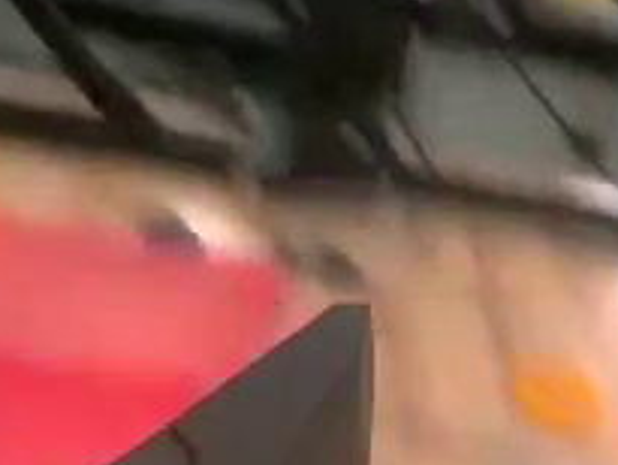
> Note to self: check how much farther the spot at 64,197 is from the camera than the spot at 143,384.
Something like 8.1 in.
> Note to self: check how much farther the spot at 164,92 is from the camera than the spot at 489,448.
Something like 19.6 in.
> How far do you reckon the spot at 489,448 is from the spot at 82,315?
It comes to 8.0 in.
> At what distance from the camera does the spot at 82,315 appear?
Roughly 18.7 in from the viewpoint.
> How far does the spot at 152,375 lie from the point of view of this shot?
Its depth is about 19.0 in.
